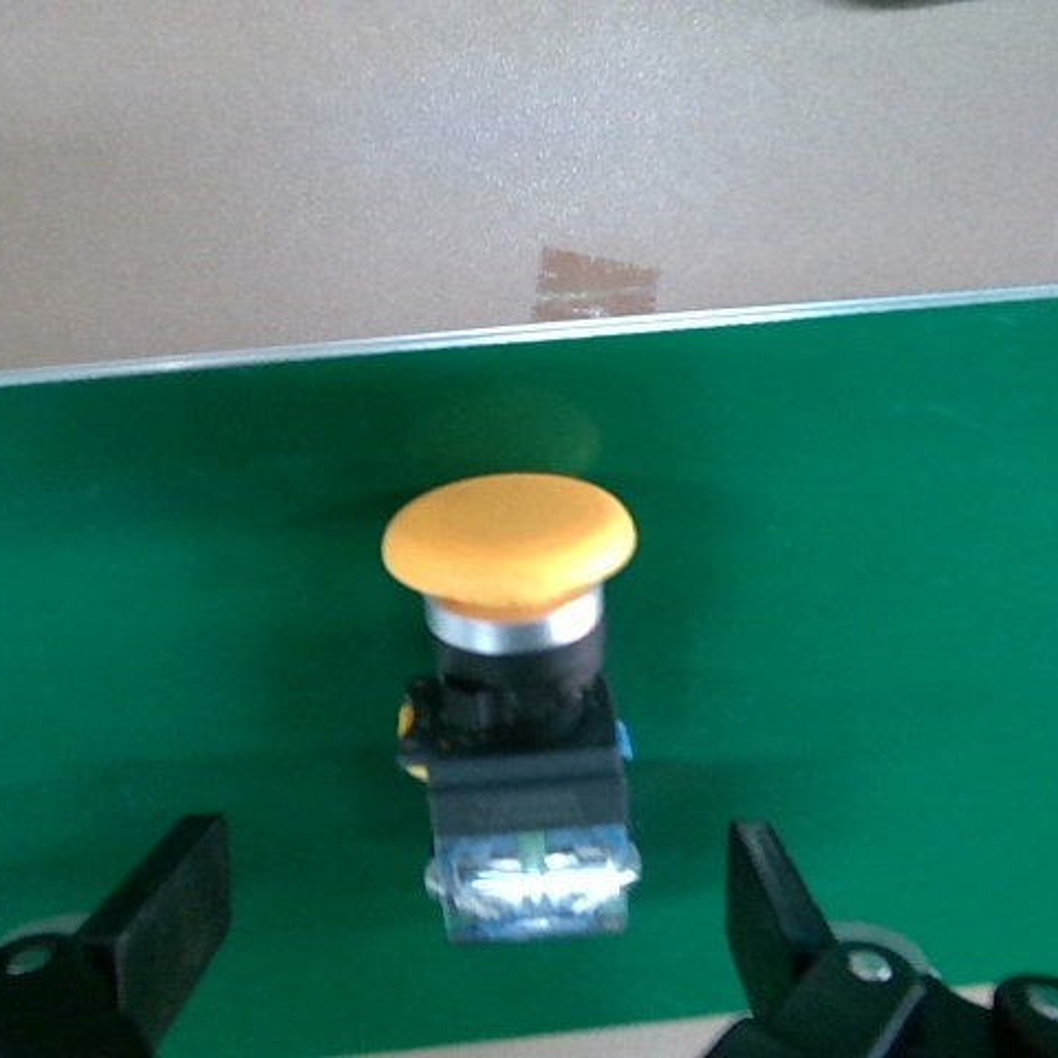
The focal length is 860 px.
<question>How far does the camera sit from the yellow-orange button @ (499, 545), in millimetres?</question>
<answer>~132 millimetres.</answer>
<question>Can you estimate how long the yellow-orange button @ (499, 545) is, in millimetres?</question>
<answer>~40 millimetres.</answer>
